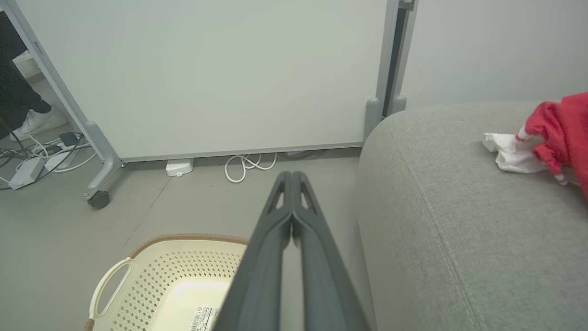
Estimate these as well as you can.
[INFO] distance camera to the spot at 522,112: 14 inches
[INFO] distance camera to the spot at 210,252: 20 inches
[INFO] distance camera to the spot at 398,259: 11 inches
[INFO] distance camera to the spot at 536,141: 10 inches
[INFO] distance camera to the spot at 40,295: 22 inches
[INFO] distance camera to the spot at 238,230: 27 inches
